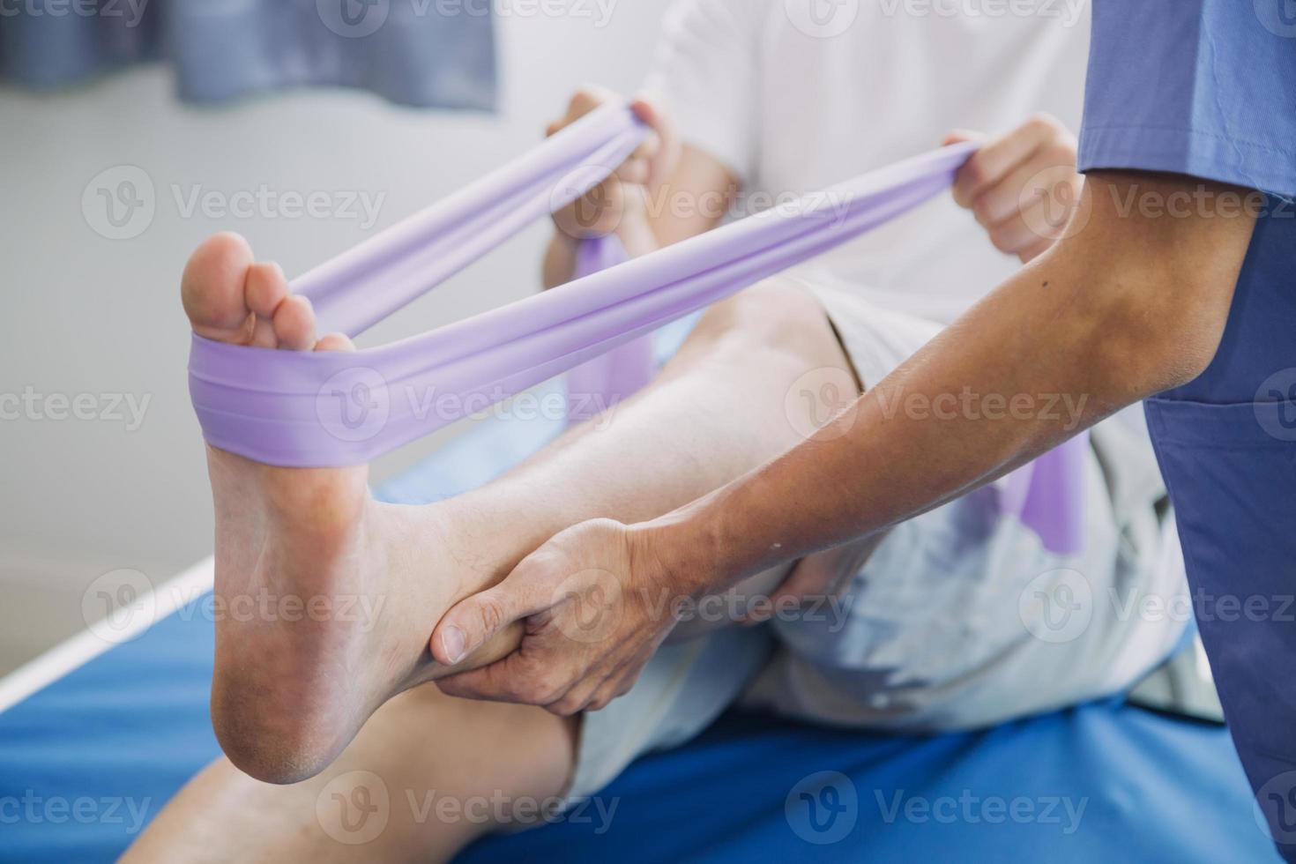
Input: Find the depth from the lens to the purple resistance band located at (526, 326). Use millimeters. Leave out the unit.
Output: 865
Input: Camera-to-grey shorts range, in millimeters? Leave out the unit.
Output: 1060
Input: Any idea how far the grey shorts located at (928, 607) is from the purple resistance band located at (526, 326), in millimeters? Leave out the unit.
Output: 336
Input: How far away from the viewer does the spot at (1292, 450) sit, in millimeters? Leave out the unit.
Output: 844
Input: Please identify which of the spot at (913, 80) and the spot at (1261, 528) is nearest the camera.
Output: spot at (1261, 528)
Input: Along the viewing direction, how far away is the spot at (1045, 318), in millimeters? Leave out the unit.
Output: 764
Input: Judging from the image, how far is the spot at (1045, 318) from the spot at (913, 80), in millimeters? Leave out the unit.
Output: 651
